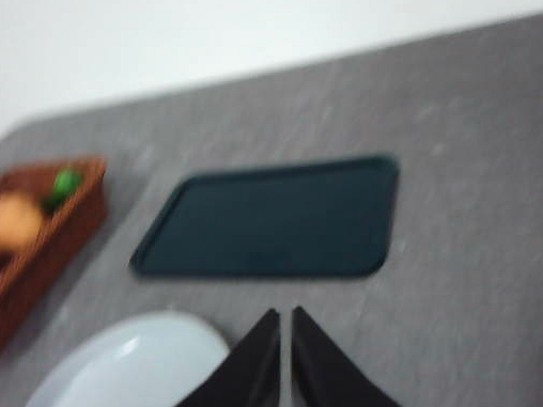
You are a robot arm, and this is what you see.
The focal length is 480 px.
Query: Tell me whether the white plate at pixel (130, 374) is above or below the gripper axis in the wrist view, and how far. Report lengths in centimetres.
Result: 19.9 down
Query: In this wrist-cam shot, is the white plate right of the fingers?
Result: No
Query: What advance is still needed to bring the fingertips level with the white plate in centimetres?
Result: 21.6
